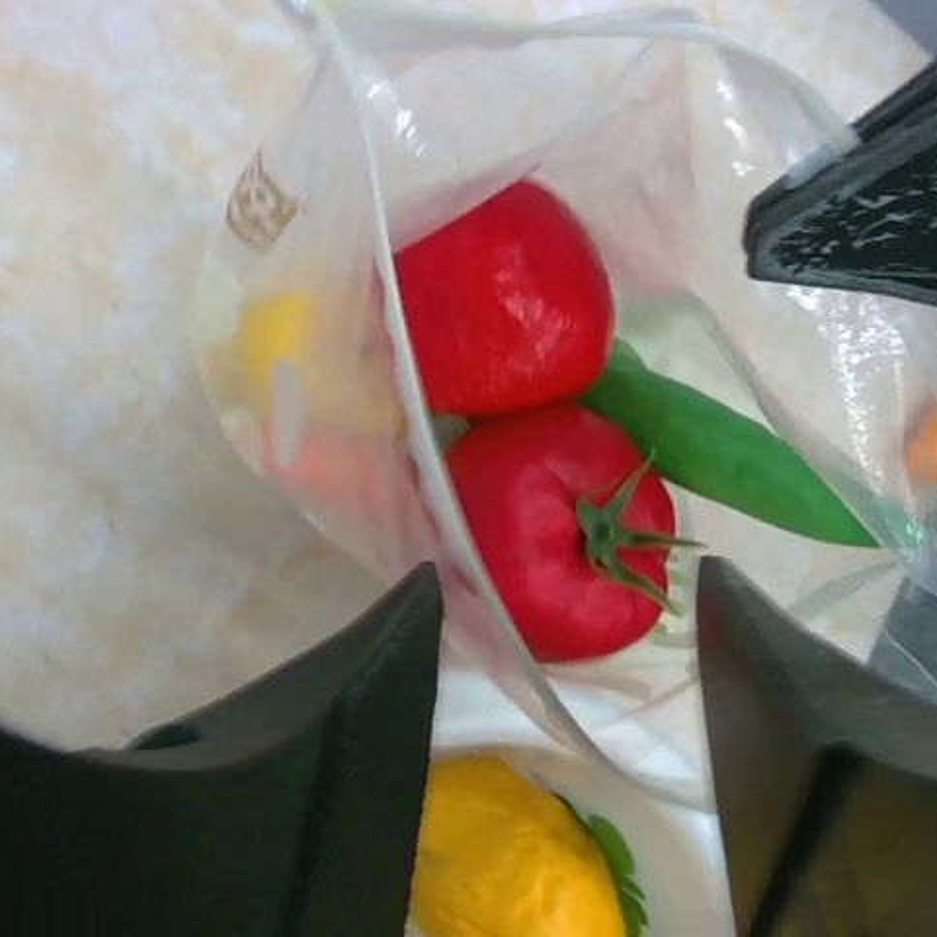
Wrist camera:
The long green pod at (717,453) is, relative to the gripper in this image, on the right.
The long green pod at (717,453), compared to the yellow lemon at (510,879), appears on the right side in the image.
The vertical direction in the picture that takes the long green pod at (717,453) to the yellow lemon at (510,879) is down.
